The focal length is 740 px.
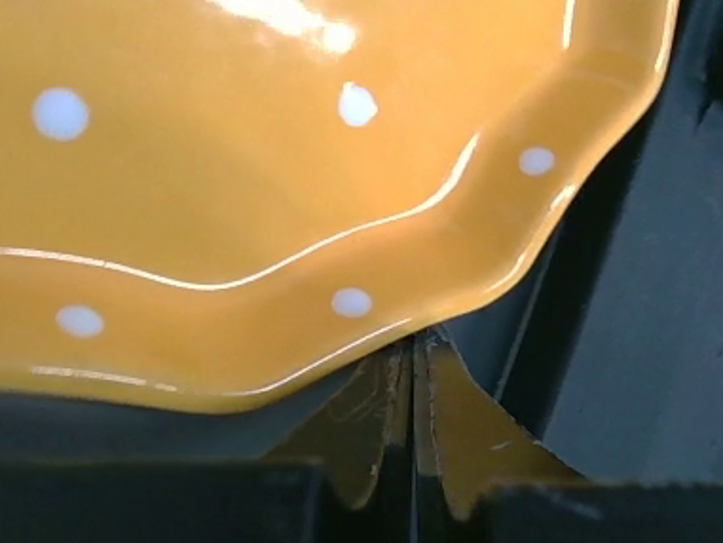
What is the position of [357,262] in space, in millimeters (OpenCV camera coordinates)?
(-1, -2, 140)

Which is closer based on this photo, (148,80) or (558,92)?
(148,80)

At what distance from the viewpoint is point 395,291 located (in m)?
0.13

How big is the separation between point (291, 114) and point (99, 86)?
33mm

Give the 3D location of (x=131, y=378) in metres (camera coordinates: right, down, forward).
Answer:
(-0.034, 0.016, 0.114)

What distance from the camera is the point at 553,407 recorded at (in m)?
0.18

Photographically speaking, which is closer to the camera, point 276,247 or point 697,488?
point 697,488

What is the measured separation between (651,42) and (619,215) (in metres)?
0.04

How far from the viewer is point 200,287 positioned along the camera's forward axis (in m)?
0.13

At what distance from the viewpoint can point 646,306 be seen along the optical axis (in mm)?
184

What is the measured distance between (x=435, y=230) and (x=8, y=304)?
0.250 feet

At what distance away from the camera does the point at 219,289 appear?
132mm

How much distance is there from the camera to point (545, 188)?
143 mm

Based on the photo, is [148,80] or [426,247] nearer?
[148,80]

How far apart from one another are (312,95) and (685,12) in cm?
10.8

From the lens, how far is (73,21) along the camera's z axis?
11.5 cm

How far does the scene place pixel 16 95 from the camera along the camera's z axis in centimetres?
11.3
